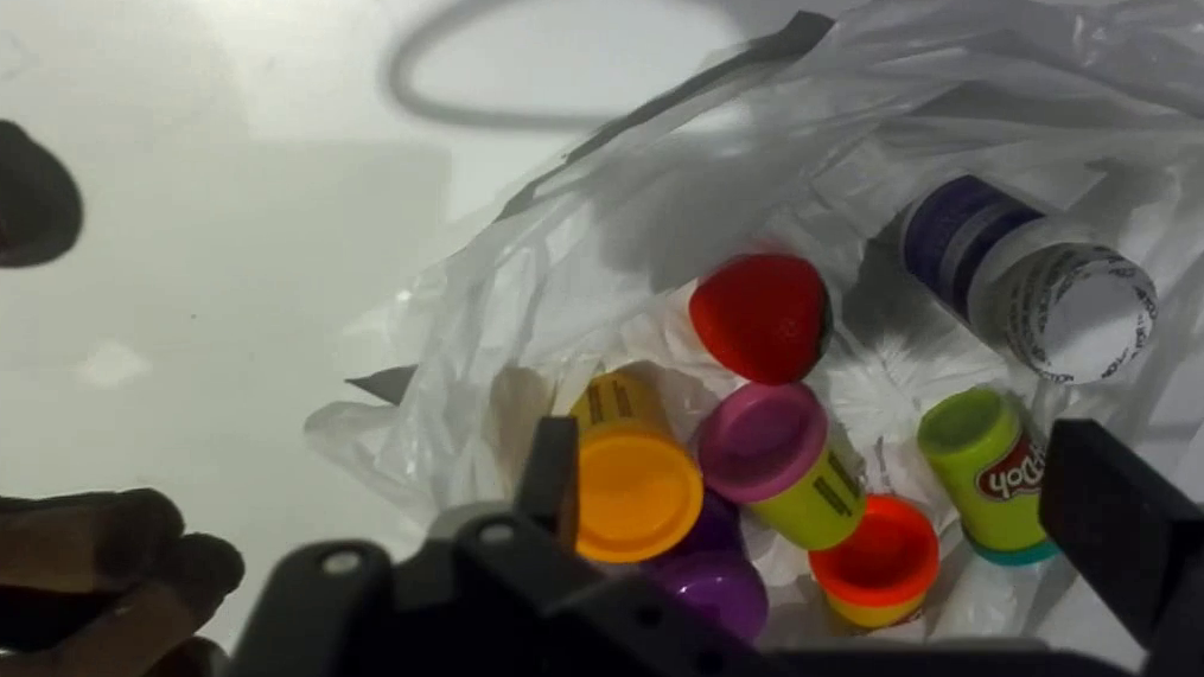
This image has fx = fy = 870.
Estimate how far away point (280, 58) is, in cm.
26.5
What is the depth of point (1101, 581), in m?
0.141
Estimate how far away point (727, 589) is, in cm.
31.0
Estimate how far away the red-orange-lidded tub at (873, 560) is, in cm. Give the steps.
Actual size ≈ 5.4 cm
Opposite edges: (832, 612), (929, 519)
Size in the image = √((929 - 832)² + (612 - 519)²) = 134 px
Distance = focal length · actual size / size in the image = 870 · 5.4 / 134 = 35.1 cm
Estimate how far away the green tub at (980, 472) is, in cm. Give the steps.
Actual size ≈ 6.9 cm
Opposite edges: (960, 393), (1021, 563)
Size in the image = √((1021 - 960)² + (563 - 393)²) = 181 px
Distance = focal length · actual size / size in the image = 870 · 6.9 / 181 = 33.2 cm
